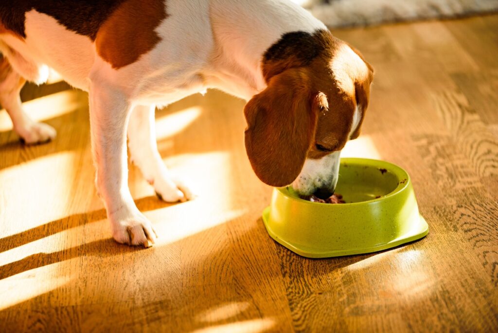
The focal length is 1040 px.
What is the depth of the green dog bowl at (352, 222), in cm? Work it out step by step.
Endpoints: (269, 235), (413, 187)
Real span ≈ 18.5 cm
Span in the image = √((413 - 269)² + (235 - 187)²) = 152 px
Depth = focal length · real span / span in the image = 1040 · 18.5 / 152 = 126.6 cm
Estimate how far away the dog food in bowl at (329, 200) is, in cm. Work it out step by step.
Endpoints: (303, 198), (343, 198)
Real span ≈ 5.1 cm
Span in the image = 343 - 303 = 40 px
Depth = focal length · real span / span in the image = 1040 · 5.1 / 40 = 132.6 cm
